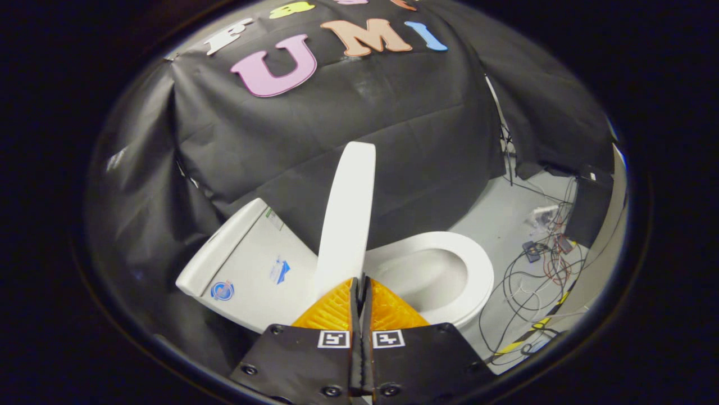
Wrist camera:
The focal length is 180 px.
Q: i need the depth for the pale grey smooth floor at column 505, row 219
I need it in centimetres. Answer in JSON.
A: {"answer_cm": 77}
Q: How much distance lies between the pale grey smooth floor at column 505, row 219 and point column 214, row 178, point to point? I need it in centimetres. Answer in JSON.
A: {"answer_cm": 135}
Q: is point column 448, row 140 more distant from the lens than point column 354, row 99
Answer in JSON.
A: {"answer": true}
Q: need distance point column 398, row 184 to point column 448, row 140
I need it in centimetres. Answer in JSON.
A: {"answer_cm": 32}
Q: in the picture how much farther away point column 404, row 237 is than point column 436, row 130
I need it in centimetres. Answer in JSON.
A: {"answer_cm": 22}
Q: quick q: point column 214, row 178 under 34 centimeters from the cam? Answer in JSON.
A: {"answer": false}
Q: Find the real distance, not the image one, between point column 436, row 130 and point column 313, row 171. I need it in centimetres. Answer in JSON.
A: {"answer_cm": 53}
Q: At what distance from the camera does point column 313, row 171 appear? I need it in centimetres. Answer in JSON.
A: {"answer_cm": 63}
